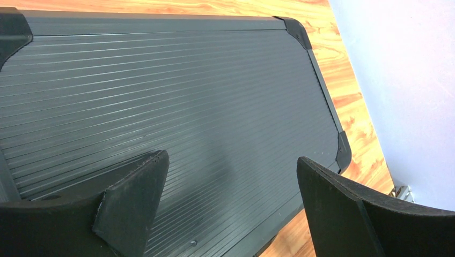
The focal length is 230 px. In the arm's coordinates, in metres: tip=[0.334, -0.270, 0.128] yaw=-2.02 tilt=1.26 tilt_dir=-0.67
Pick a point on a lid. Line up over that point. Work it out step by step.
Lid: pixel (161, 80)
Going straight down, the gripper lands at: (209, 164)
Offset right in the picture: about -0.044 m
Offset up in the picture: about 0.054 m
Picture right, in the arm's axes = (cos(yaw), sin(yaw)) = (cos(-2.02), sin(-2.02)) = (-0.434, -0.901)
Picture up, in the arm's axes = (-sin(yaw), cos(yaw)) = (0.901, -0.434)
Move = offset right * picture right + offset up * picture up = -0.044 * (-0.434, -0.901) + 0.054 * (0.901, -0.434) = (0.068, 0.016) m
New position = tip + move = (0.334, -0.270) + (0.068, 0.016) = (0.402, -0.254) m
Length of the move = sqrt(0.068^2 + 0.016^2) = 0.070 m
Lined up to begin with (within 0.02 m)? 0.070 >= 0.02, so no
